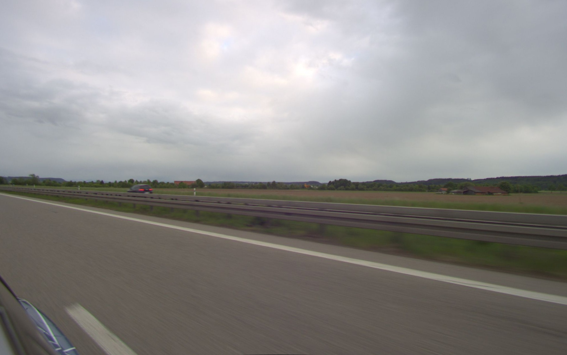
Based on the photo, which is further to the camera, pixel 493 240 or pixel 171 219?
pixel 171 219

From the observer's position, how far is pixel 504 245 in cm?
595

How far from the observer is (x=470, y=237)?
5.43m

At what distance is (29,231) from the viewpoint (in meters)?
9.18

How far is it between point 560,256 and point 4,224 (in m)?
16.0

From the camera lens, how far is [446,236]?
5.66 meters

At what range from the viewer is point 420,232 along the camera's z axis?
5970 mm

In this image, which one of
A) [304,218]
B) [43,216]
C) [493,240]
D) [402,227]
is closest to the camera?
[493,240]

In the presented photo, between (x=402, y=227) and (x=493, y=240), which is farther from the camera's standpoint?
(x=402, y=227)

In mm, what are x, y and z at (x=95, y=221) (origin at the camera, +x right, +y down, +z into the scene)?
(-7261, 1719, 11630)

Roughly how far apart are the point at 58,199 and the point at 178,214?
20.1 m

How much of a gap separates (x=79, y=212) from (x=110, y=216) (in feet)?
10.5

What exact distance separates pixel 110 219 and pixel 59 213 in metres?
4.87

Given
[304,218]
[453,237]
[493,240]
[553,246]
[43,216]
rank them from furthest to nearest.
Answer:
[43,216], [304,218], [453,237], [493,240], [553,246]

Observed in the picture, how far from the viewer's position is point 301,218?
7874 mm

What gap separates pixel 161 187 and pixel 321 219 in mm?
29133

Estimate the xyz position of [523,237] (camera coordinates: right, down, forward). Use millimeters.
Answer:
(4075, 985, 4921)

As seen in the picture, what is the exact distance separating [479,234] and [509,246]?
125 cm

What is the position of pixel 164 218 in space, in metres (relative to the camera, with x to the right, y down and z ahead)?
(-4.74, 1.70, 12.18)

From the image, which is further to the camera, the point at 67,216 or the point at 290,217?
the point at 67,216

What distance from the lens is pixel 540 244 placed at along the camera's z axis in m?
4.80

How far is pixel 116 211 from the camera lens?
49.6 ft

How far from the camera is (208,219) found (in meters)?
11.6
